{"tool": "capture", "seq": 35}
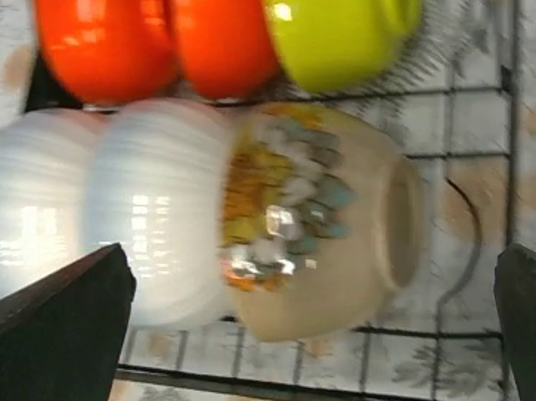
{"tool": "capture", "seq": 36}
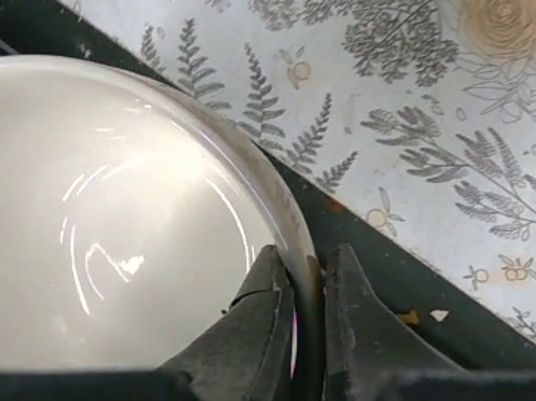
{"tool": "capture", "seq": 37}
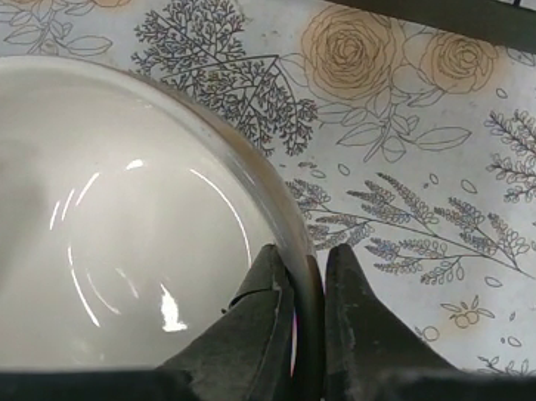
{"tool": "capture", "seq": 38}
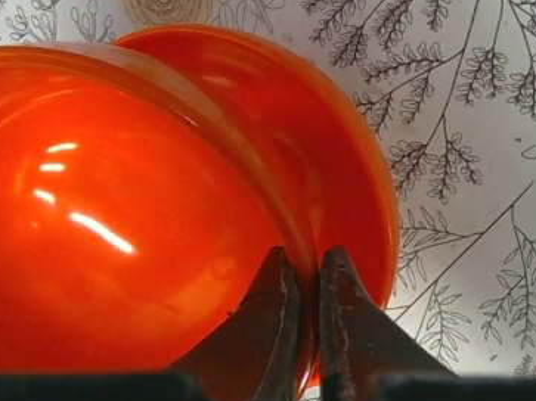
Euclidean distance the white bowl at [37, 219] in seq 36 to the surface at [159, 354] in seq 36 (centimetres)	4.8
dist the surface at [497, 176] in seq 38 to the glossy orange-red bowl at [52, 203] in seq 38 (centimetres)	13.2
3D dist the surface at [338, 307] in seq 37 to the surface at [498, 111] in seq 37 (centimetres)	15.7
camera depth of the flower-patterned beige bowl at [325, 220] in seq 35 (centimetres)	25.0
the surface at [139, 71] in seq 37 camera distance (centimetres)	26.6
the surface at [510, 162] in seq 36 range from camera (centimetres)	26.5
